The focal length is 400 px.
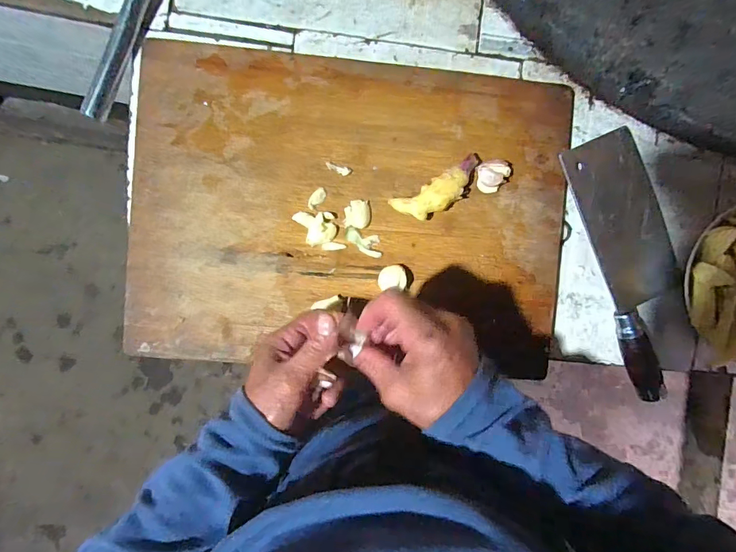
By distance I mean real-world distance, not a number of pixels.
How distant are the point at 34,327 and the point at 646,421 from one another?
75.73 inches

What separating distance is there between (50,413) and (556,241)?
145.4 centimetres

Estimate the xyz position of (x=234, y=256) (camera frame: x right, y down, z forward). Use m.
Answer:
(-0.138, -0.020, 0.416)

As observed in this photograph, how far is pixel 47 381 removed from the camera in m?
1.19

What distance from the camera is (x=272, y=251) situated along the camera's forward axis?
41.8 centimetres

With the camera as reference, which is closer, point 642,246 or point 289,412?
point 289,412

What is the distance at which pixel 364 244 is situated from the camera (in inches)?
16.57

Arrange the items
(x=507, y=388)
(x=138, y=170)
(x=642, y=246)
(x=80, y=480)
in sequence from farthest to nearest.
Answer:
1. (x=80, y=480)
2. (x=642, y=246)
3. (x=138, y=170)
4. (x=507, y=388)

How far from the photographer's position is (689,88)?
0.41 m

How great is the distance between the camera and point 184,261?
41.1 centimetres

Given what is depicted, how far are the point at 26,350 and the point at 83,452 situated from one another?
349 millimetres

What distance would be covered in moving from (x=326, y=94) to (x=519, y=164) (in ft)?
0.70

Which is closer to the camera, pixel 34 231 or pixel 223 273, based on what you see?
pixel 223 273

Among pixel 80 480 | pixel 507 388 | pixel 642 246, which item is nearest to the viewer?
pixel 507 388

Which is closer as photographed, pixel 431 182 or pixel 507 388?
pixel 507 388

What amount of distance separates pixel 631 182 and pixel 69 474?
1.60 metres

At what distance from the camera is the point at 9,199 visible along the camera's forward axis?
3.830 feet

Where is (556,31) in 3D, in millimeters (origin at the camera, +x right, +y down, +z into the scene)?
(198, -257, 423)

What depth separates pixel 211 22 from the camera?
419 mm

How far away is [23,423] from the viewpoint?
1.20 metres

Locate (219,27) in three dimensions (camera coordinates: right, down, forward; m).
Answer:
(-0.156, -0.259, 0.419)

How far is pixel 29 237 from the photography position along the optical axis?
48.06 inches

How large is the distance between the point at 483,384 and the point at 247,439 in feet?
0.60
